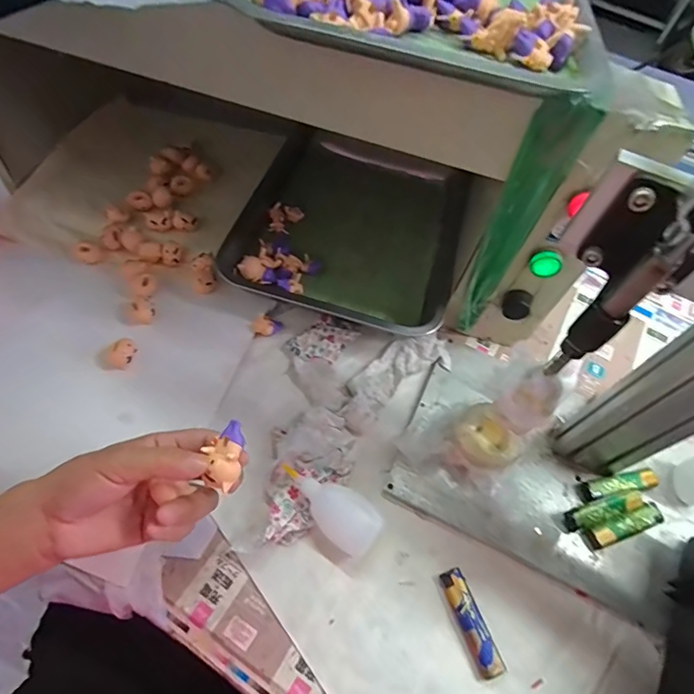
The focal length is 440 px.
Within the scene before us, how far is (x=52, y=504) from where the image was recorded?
27.9cm

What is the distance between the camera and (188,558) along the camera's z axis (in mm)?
375

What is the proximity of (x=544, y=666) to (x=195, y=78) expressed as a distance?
0.580 meters

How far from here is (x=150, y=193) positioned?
0.539 meters

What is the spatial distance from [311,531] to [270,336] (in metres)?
0.212

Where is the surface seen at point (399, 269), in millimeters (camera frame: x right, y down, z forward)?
(68, -100, 565)

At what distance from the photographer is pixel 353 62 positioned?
37.1 cm

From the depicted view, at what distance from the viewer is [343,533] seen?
15.14 inches

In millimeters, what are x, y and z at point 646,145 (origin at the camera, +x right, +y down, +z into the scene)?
(215, -144, 315)

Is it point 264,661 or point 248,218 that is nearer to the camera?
point 264,661

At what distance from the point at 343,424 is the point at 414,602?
168 millimetres

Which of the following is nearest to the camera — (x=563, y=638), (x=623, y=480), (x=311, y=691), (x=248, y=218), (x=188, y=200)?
(x=311, y=691)

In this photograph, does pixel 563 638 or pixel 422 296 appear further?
pixel 422 296

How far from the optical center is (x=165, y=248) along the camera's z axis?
522 millimetres

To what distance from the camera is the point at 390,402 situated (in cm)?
47.5

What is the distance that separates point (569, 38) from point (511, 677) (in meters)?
0.491

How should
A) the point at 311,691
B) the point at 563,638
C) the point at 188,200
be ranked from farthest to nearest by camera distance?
the point at 188,200
the point at 563,638
the point at 311,691

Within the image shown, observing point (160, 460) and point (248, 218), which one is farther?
point (248, 218)

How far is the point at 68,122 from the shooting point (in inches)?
25.12

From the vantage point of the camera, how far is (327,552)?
39.0 centimetres

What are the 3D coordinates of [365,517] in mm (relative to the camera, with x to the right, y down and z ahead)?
(16, 150, 387)

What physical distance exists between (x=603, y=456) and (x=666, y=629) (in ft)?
0.489

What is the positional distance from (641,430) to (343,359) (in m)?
0.292
